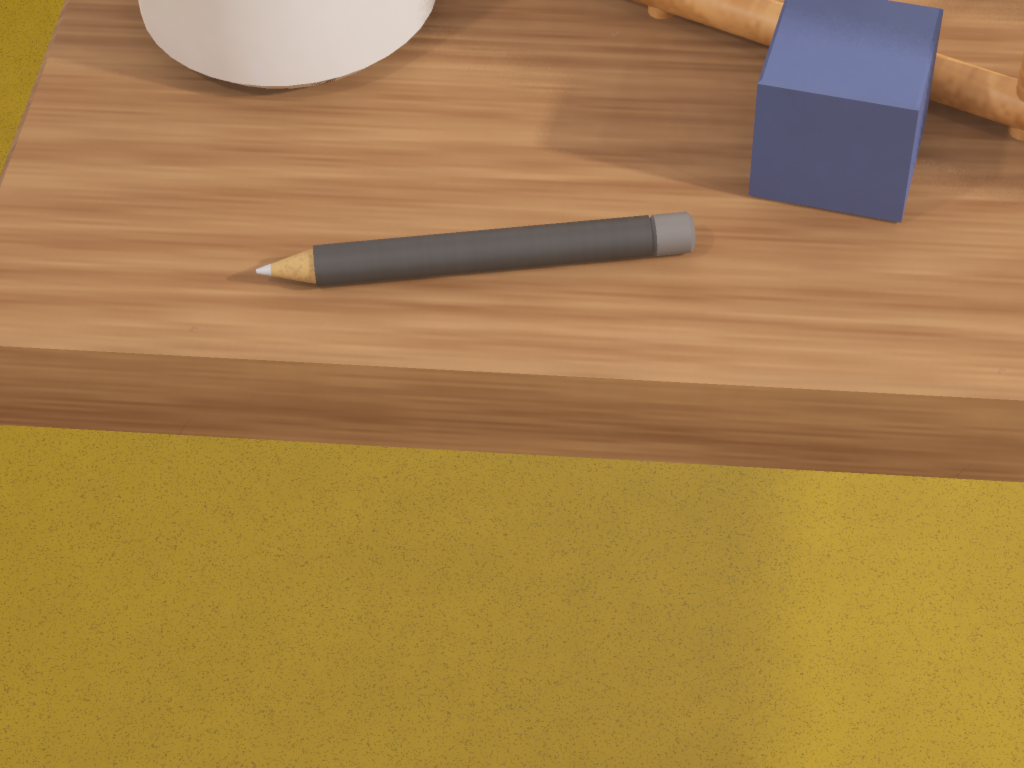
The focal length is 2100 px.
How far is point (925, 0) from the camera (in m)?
0.50
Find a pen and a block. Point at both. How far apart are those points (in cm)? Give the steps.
Pen: at (489, 250), depth ≈ 43.8 cm
Block: at (844, 104), depth ≈ 43.0 cm
Gap in the image plane ≈ 7.9 cm
Depth gap = 43.8 − 43.0 = 0.8 cm
Total distance = √(gap in the image plane² + depth gap²) = √(7.9² + 0.8²) = 7.9 cm
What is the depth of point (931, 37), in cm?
44.0
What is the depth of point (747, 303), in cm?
43.7
